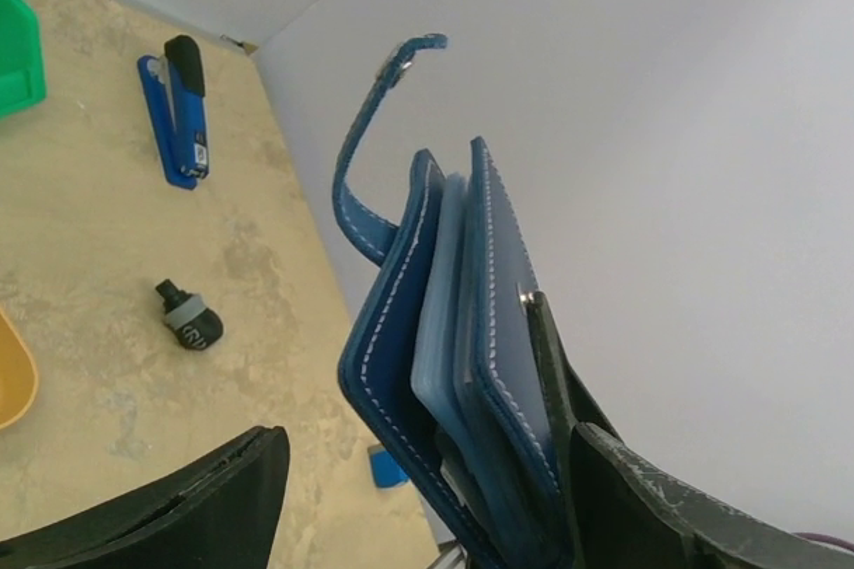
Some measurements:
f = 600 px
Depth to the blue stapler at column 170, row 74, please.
60.5 cm
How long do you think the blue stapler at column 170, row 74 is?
14.3 cm
